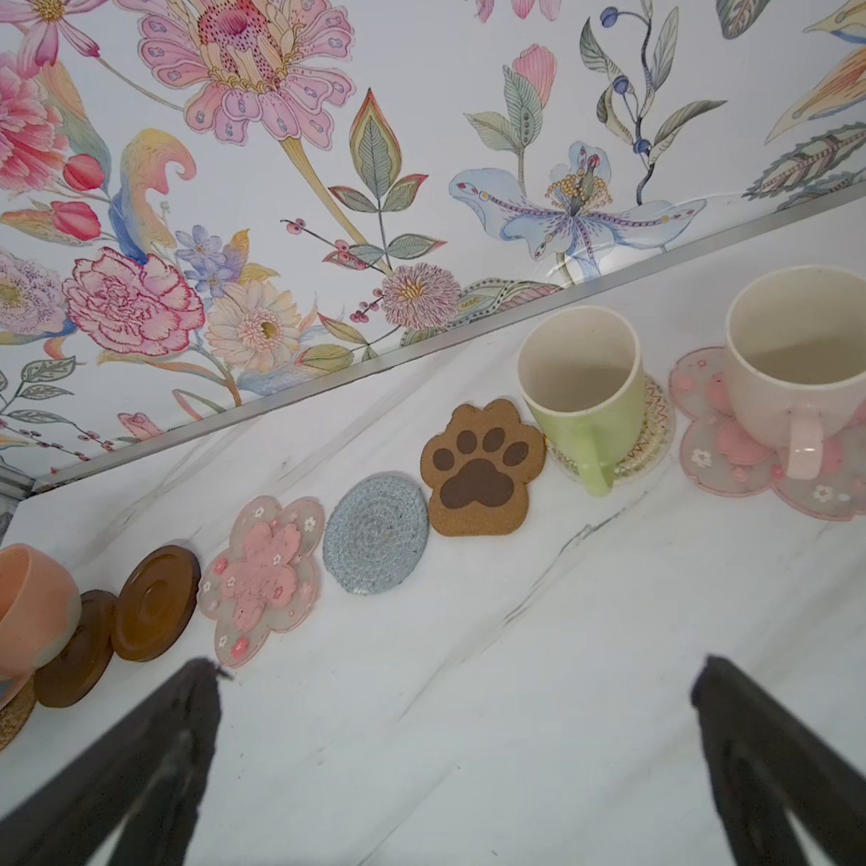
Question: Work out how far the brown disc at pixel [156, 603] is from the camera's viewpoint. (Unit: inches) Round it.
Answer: 20 in

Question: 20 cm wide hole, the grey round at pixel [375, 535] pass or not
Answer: yes

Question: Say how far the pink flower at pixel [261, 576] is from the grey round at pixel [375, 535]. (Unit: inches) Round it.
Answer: 5 in

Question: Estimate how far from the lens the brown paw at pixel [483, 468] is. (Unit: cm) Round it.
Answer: 43 cm

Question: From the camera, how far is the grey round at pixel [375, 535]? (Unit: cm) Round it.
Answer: 44 cm

